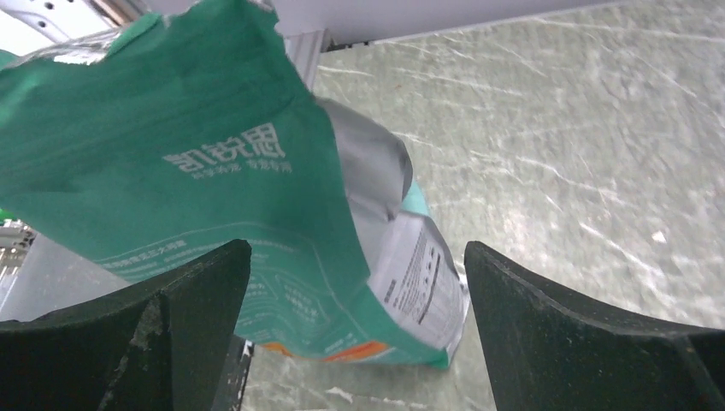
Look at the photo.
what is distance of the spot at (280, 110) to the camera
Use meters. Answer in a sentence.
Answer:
The spot at (280, 110) appears at a camera distance of 0.106 m.
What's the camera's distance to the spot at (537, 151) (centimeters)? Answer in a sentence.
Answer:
In this image, the depth of the spot at (537, 151) is roughly 43.7 cm.
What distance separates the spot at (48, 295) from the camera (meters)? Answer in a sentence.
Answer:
Measured from the camera, the spot at (48, 295) is 0.591 m away.
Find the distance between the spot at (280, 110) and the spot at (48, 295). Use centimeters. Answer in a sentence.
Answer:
The vector from the spot at (280, 110) to the spot at (48, 295) has a length of 71.3 cm.
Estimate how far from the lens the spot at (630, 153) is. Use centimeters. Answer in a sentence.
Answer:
In this image, the depth of the spot at (630, 153) is roughly 40.2 cm.
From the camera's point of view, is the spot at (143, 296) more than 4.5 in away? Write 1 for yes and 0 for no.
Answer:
0
